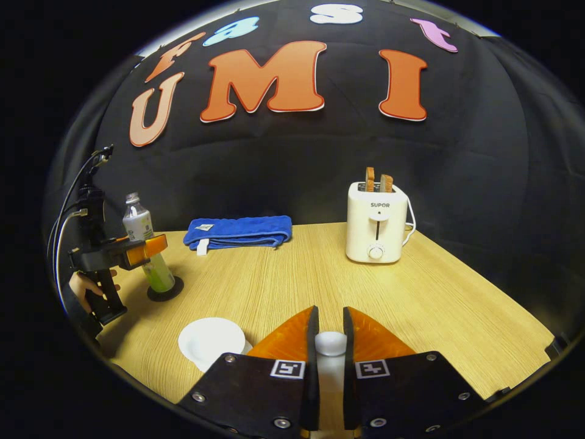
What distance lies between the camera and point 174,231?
714 millimetres

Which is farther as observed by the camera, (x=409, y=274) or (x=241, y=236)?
(x=241, y=236)

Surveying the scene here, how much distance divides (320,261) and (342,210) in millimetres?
271

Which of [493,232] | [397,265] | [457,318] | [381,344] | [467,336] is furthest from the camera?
[493,232]

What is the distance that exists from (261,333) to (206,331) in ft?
0.296

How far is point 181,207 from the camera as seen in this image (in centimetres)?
65.6

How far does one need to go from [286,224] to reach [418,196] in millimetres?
476

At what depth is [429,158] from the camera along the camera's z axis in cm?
50.7

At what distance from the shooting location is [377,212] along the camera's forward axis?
1.153 ft

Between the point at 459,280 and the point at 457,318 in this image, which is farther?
the point at 459,280

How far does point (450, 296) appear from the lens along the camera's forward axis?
0.234 m

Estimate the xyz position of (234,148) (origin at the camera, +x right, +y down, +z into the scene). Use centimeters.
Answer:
(-19.0, -24.9, 56.0)

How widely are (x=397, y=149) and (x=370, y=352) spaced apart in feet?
2.062

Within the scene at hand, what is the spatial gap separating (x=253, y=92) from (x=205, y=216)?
50.0 centimetres

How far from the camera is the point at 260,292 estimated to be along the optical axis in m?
0.342

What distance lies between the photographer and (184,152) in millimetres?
560

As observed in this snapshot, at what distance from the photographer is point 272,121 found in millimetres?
514

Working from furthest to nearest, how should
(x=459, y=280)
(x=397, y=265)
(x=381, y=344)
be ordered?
(x=397, y=265), (x=459, y=280), (x=381, y=344)

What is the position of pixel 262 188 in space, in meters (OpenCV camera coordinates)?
(-0.100, -0.113, 0.626)

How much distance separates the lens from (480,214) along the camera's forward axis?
17.87 inches

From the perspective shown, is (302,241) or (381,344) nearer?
(381,344)

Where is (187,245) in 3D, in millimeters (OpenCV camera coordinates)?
(-355, 93, 586)

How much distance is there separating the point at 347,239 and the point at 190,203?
1.848 feet
